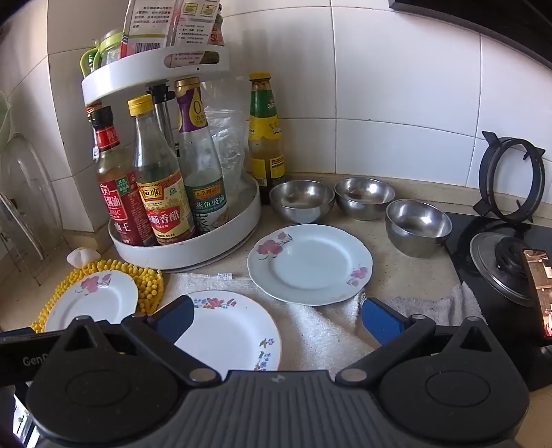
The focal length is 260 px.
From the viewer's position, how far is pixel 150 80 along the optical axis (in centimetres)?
24.0

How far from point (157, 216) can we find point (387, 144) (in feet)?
1.533

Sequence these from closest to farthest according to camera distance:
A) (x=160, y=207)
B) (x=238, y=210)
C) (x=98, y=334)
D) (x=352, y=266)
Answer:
(x=98, y=334)
(x=160, y=207)
(x=352, y=266)
(x=238, y=210)

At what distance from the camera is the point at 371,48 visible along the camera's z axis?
381mm

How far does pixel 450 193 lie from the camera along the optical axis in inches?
19.55

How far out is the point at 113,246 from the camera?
0.460 m

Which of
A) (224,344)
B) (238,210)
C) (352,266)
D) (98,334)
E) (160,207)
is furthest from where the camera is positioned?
(238,210)

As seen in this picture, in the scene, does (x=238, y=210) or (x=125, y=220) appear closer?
(x=125, y=220)

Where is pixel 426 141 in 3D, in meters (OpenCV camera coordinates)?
(0.323, -0.211, 0.461)

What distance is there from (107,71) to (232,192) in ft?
0.967

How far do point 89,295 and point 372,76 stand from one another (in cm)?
65.0

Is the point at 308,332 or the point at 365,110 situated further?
the point at 365,110

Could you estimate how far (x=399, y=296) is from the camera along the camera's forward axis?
315 millimetres

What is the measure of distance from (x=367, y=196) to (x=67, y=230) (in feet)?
2.181

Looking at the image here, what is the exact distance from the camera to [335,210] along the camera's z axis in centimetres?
50.4

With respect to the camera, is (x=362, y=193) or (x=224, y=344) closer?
(x=224, y=344)

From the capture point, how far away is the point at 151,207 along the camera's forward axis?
1.048 feet

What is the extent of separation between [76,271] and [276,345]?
388mm

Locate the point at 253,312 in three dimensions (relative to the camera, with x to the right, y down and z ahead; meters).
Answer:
(-0.029, 0.087, 0.297)

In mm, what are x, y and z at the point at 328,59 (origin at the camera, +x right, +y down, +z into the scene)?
(101, -359, 414)

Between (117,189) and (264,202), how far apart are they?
0.308 meters

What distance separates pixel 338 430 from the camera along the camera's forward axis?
3.9 centimetres

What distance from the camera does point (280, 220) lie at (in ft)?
1.573
